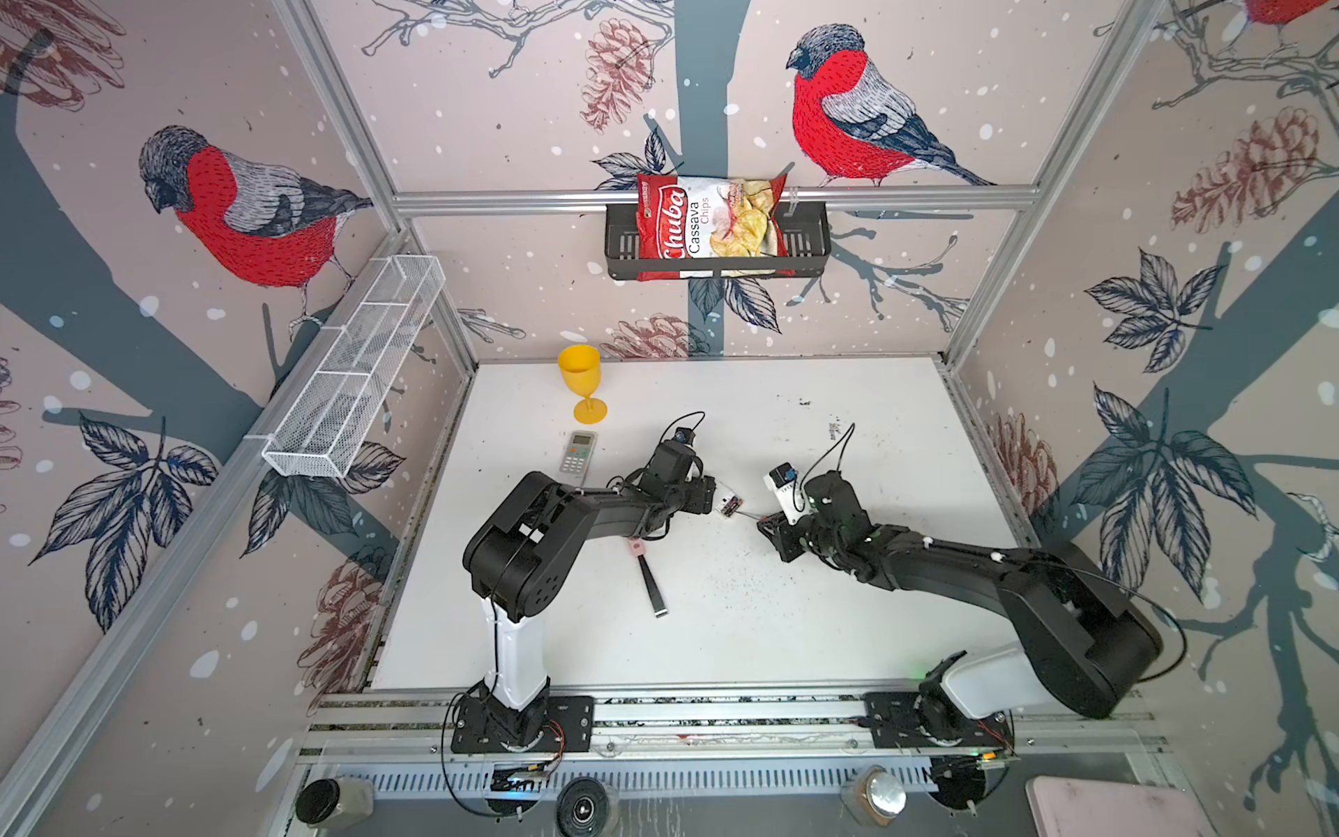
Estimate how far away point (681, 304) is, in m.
1.17
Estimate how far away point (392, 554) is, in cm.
96.9
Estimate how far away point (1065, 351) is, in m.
0.90
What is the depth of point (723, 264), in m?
0.91
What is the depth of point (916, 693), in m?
0.76
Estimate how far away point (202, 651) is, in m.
0.60
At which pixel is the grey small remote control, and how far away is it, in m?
(579, 451), 1.059 m
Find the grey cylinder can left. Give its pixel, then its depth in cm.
(335, 801), 61.5 cm
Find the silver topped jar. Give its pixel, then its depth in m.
(873, 796), 0.601 m
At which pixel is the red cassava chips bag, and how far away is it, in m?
(687, 227), 0.885 m
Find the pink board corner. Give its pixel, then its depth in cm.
(1063, 805), 66.4 cm
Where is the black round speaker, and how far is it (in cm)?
(581, 807), 59.0 cm
